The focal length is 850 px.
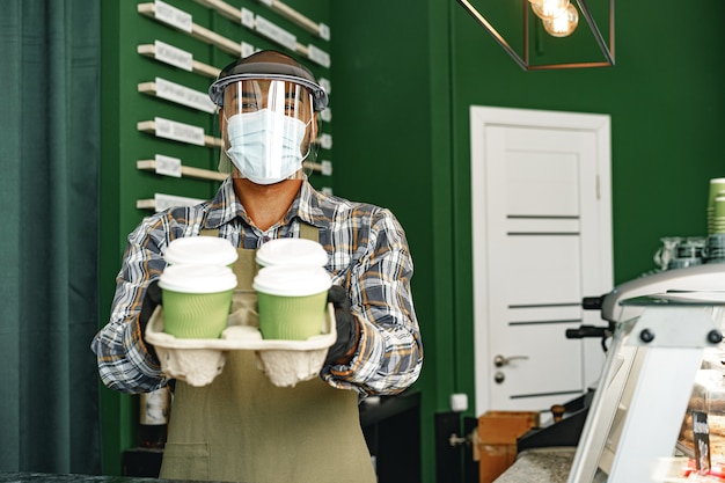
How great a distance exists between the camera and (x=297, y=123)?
1.58m

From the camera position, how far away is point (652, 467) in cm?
135

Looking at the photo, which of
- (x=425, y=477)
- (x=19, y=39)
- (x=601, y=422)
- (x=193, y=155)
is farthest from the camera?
(x=425, y=477)

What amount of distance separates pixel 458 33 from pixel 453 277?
1255 millimetres

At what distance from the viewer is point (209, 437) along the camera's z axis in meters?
1.66

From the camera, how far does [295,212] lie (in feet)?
5.49

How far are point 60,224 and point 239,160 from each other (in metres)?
1.31

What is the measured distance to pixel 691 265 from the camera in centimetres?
232

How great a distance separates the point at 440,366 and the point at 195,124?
1.74 meters

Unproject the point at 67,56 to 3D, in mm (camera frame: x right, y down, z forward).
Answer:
(-963, -605, 2779)

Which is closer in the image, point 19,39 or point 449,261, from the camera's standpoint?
point 19,39

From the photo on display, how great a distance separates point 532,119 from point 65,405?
2.83 meters

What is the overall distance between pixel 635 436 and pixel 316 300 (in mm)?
559

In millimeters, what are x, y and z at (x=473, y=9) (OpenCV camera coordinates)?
(300, -629, 2311)

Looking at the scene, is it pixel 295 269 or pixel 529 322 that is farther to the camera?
pixel 529 322

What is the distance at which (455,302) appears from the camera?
4.27 metres

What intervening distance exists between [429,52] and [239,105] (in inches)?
110

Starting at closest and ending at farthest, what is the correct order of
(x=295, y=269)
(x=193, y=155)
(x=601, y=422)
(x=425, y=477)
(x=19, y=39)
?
(x=295, y=269) → (x=601, y=422) → (x=19, y=39) → (x=193, y=155) → (x=425, y=477)

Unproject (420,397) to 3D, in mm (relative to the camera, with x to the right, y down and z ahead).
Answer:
(286, 765, 4164)

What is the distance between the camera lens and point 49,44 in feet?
8.80

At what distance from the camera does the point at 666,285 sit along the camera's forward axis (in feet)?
7.29

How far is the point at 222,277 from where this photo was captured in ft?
4.02

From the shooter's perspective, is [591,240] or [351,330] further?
[591,240]
